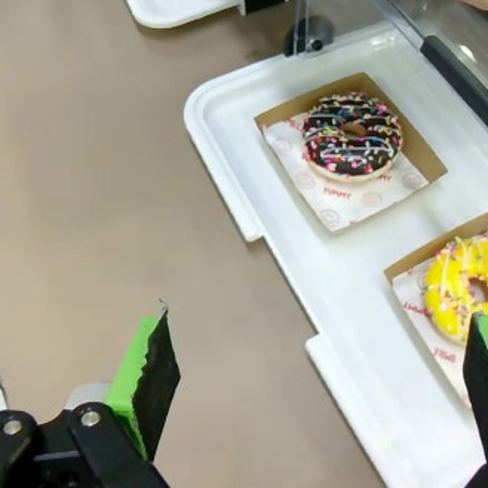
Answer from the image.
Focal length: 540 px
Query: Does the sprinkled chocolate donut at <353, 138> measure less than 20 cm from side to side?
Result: Yes
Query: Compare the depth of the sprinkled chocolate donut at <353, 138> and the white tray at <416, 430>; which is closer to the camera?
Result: The white tray
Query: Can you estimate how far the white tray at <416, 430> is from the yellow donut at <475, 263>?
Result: 14.5 cm
